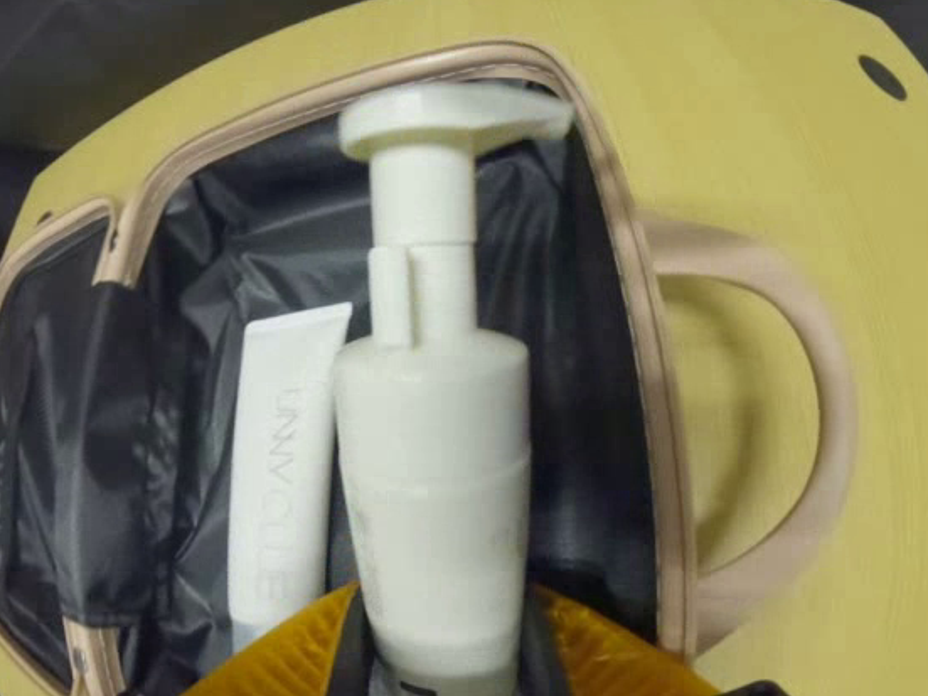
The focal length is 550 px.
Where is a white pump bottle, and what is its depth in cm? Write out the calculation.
Location: (432, 477)
Opposite edges: (333, 396), (529, 416)
Apparent span = √((529 - 333)² + (416 - 396)²) = 197 px
Physical span ≈ 3.8 cm
Depth = focal length · physical span / apparent span = 550 · 3.8 / 197 = 10.6 cm
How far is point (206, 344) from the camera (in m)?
0.255
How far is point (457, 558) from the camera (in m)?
0.108
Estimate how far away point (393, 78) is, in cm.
18.8
